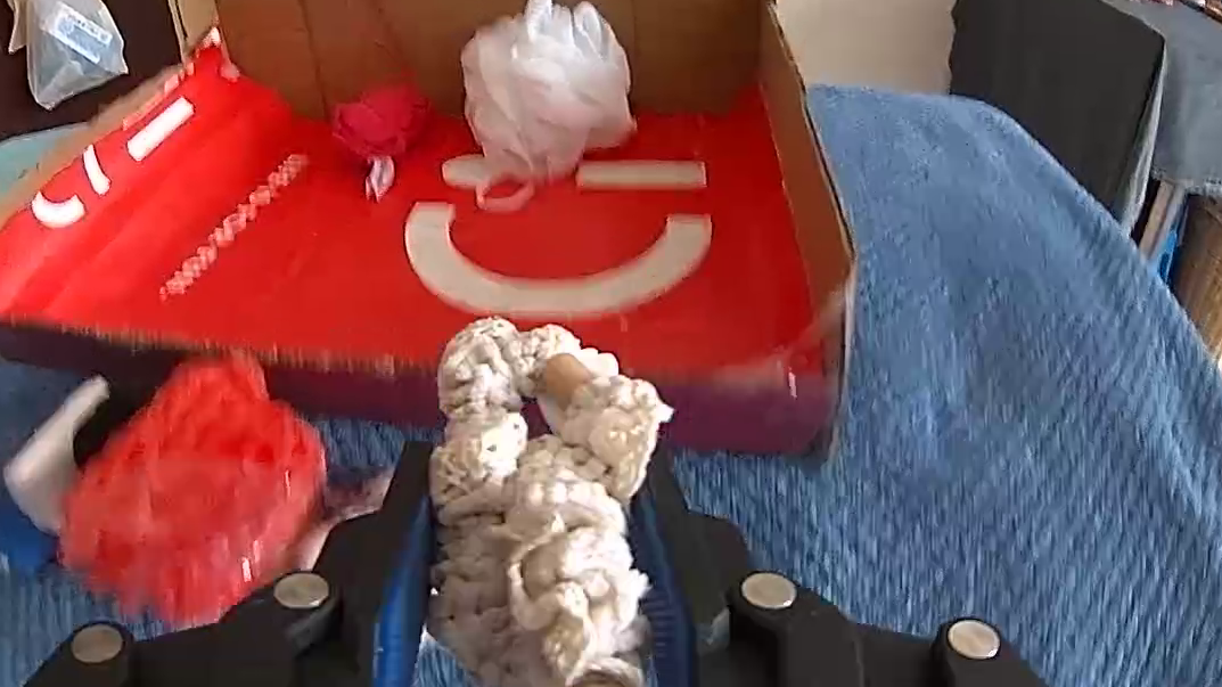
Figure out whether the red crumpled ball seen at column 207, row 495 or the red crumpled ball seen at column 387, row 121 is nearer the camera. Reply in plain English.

Closer: the red crumpled ball seen at column 207, row 495

